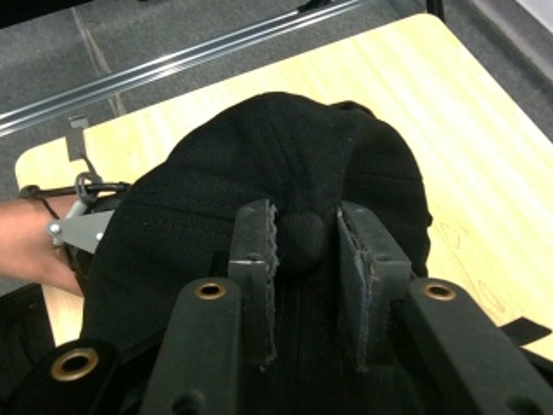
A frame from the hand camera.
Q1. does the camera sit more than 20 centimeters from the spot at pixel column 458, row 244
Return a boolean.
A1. true

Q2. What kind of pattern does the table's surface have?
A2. It has a light wood-grain pattern.

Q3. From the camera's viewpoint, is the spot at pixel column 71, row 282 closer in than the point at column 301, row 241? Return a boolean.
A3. false

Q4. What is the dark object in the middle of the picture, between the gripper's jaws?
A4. a black cap

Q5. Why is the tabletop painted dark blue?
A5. The tabletop isn't dark blue; it is a light, yellowish wood colour.

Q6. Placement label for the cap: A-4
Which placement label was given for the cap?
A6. A-4

